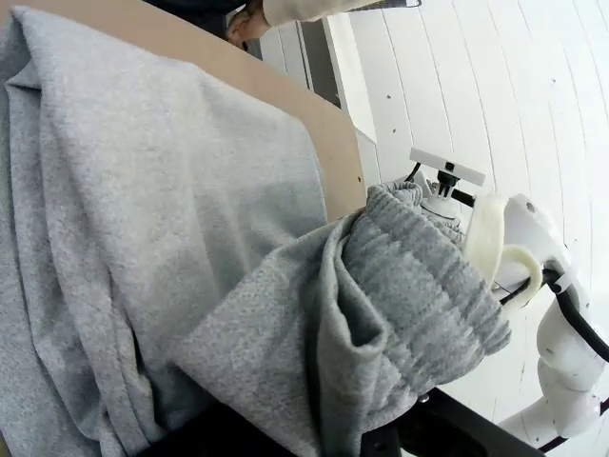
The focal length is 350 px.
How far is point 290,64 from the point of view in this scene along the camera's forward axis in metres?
1.550

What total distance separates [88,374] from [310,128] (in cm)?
36.2

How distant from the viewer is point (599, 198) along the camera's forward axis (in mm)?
1362

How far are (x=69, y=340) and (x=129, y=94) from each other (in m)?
0.091

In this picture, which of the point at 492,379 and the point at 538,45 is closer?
the point at 538,45

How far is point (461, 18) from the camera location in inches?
53.73

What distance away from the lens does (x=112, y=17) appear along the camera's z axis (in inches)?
4.70

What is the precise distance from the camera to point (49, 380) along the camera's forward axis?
75 millimetres

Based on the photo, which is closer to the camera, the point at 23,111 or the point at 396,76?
the point at 23,111

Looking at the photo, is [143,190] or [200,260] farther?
[200,260]

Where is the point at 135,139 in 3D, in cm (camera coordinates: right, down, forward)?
(-6.3, -3.5, 11.5)

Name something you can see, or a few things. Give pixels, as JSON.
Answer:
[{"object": "gathered waistband", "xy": [419, 286]}]

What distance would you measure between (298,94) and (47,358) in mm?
359

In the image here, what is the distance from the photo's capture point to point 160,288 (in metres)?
0.119

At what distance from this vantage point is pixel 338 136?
0.551 meters

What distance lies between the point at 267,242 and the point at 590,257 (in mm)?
2018

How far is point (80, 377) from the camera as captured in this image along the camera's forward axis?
85 millimetres

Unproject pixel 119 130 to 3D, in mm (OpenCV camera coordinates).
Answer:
(-66, -37, 107)
